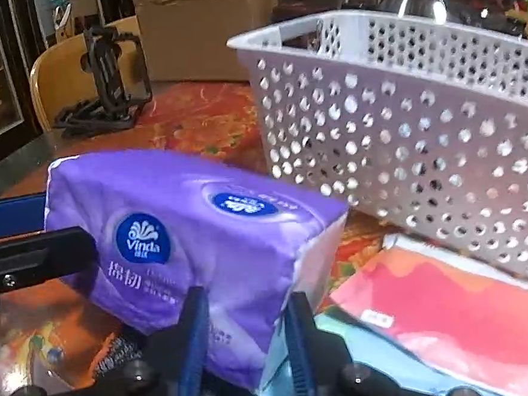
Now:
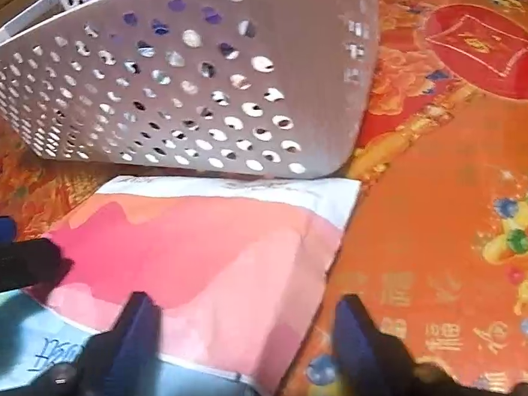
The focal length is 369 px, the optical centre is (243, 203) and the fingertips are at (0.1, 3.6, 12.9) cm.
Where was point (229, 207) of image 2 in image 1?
out of view
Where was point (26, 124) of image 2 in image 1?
[287, 139]
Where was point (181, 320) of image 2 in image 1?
out of view
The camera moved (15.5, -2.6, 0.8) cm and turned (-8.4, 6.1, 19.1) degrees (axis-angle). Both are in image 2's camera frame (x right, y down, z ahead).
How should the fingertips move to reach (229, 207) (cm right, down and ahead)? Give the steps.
In image 1: out of view, so can't triangulate
Depth ≈ 16.1 cm
Right of the camera = (x - centre x) · depth / focal length = (229 - 243) · 16.1 / 369 = -0.6 cm
Down from the camera = (y - centre y) · depth / focal length = (207 - 203) · 16.1 / 369 = 0.2 cm
Offset = (right, down, depth) - fingertips = (-0.6, 0.2, 16.1) - (0.1, 3.6, 12.9) = (-0.7, -3.4, 3.2) cm
Between the fingers? no
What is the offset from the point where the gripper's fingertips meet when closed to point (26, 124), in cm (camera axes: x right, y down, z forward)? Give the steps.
In image 1: (287, 139)
Lens distortion: too large to triangulate
Depth ≈ 23.6 cm
Right of the camera ≈ -16.1 cm
Down from the camera ≈ -5.9 cm
Offset = (right, down, depth) - fingertips = (-16.1, -5.9, 23.6) - (0.1, 3.6, 12.9) = (-16.2, -9.5, 10.7) cm
Between the fingers? no
